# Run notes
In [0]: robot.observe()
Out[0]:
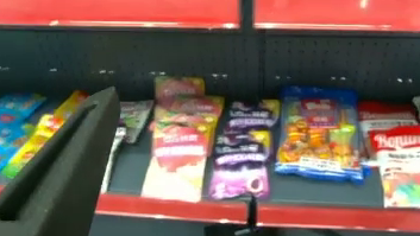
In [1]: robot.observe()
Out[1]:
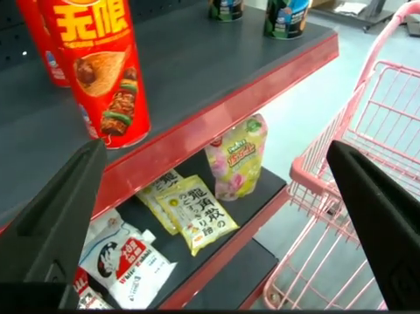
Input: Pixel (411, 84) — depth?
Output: about 2.221 metres
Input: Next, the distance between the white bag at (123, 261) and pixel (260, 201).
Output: about 0.365 metres
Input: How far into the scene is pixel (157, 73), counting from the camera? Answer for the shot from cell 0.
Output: about 0.918 metres
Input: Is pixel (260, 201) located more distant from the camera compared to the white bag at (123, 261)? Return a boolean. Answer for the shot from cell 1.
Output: true
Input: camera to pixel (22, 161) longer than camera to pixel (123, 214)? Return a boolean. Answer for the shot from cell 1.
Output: false
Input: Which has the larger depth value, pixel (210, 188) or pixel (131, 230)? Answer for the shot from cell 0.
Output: pixel (131, 230)
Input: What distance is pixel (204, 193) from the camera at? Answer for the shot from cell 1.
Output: about 0.750 metres
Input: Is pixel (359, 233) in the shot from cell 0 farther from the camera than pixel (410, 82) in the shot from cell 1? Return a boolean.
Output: false
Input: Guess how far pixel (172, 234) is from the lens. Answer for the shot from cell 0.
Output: about 1.067 metres
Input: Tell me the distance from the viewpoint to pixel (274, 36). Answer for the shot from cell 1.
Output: about 0.489 metres
